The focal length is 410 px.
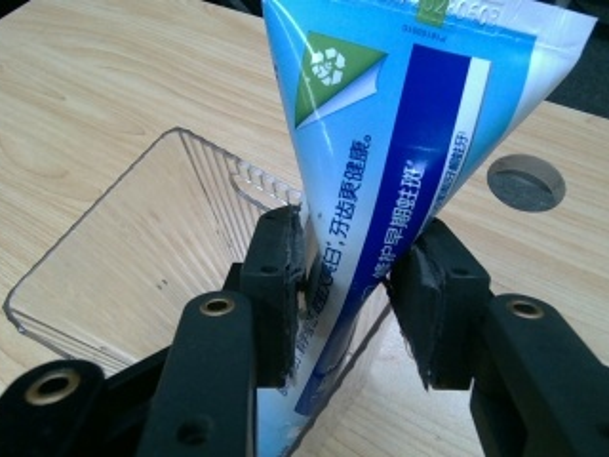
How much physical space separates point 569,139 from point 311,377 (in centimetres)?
29.1

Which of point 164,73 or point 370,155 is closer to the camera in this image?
point 370,155

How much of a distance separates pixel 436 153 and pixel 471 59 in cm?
1.5

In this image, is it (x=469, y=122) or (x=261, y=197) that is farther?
(x=261, y=197)

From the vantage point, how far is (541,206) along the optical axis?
26.4cm

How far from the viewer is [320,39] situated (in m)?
0.068

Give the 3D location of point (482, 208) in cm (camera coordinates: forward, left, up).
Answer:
(26.6, -11.6, 1.3)

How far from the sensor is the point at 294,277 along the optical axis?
82 millimetres

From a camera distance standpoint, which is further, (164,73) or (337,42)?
(164,73)

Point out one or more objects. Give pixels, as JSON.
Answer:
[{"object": "clear plastic box", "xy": [149, 248]}]

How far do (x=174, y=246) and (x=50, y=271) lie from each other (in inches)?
2.25

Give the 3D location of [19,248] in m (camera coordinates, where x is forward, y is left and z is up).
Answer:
(0.284, 0.194, -0.014)

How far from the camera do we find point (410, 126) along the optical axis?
6.9cm

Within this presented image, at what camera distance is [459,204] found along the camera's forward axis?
0.270m

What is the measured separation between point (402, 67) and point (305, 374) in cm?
6.6

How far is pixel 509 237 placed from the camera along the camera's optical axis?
0.253m

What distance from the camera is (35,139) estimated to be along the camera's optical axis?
0.342m

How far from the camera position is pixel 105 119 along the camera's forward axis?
34.8cm
